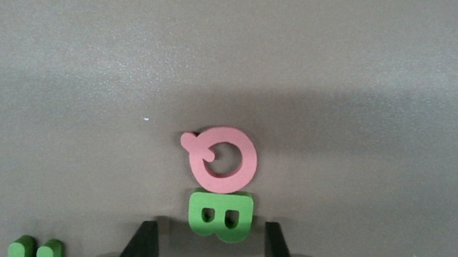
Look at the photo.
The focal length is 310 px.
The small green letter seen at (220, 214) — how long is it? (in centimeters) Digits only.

3.1

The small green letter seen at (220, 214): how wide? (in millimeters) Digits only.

22

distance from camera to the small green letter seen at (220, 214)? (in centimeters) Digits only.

15.3

